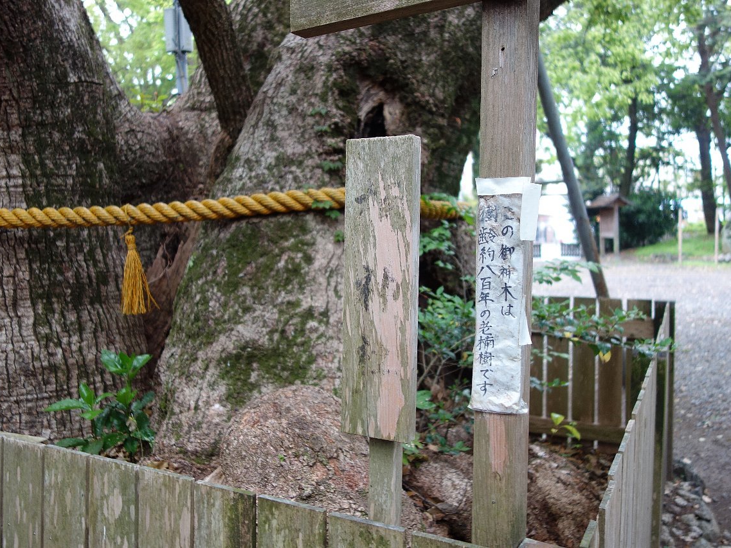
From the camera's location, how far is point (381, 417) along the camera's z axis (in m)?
1.53

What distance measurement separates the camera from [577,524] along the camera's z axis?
2470mm

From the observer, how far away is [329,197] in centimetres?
272

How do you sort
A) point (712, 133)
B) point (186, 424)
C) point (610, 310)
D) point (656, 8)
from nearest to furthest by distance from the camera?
point (186, 424) → point (610, 310) → point (656, 8) → point (712, 133)

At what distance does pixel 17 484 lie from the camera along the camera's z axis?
1.83 metres

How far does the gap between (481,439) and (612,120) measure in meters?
23.6

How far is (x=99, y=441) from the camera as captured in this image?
2.52 meters

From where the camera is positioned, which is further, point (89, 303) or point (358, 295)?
point (89, 303)

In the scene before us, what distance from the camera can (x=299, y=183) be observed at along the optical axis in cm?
305

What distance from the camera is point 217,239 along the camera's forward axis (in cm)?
304

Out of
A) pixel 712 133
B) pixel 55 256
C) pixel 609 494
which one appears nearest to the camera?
pixel 609 494

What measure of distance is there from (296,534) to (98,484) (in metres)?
0.60

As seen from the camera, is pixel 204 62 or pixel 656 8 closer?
pixel 204 62

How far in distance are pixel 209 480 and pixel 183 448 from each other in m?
0.38

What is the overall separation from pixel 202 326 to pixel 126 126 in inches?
65.2

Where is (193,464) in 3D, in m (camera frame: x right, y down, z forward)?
(-0.67, 0.74, 2.51)

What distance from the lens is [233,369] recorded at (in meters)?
2.71

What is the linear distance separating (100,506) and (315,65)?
2.33 meters

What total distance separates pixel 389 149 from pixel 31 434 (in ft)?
7.87

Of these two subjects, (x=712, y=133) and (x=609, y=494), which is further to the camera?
(x=712, y=133)

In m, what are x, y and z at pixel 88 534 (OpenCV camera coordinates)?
(-0.74, 0.69, 1.71)

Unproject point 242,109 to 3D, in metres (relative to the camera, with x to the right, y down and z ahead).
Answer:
(-0.69, -0.92, 3.58)

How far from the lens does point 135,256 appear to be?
2969 mm
